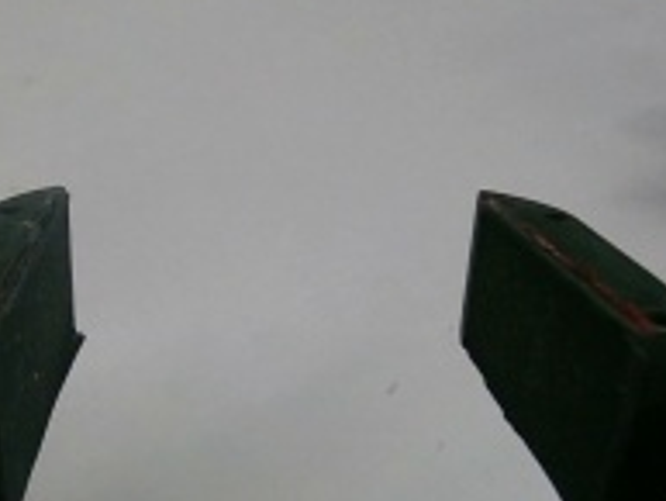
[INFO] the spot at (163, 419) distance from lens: 22.0 cm
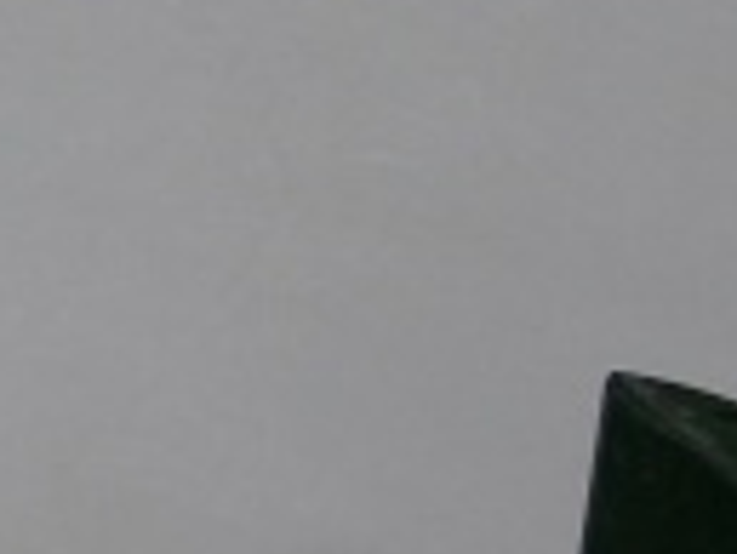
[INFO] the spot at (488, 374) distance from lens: 18.4 cm
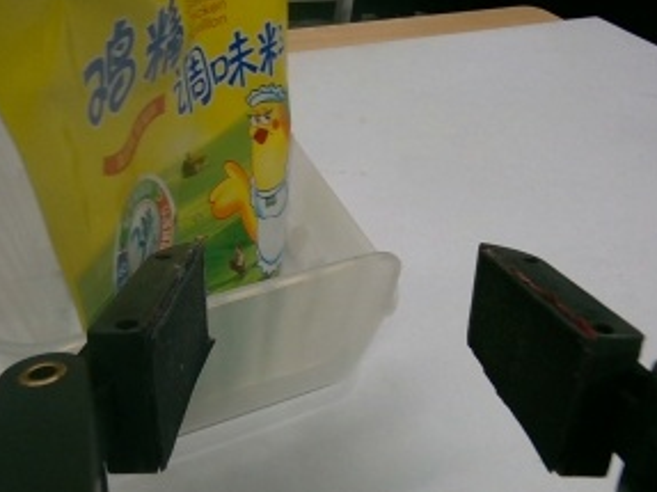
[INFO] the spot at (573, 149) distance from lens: 39.9 cm
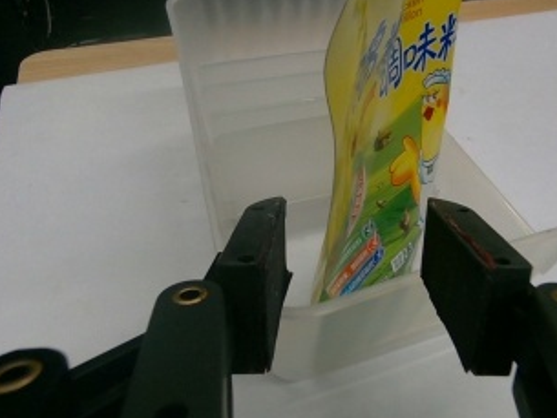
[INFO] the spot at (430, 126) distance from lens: 17.9 cm
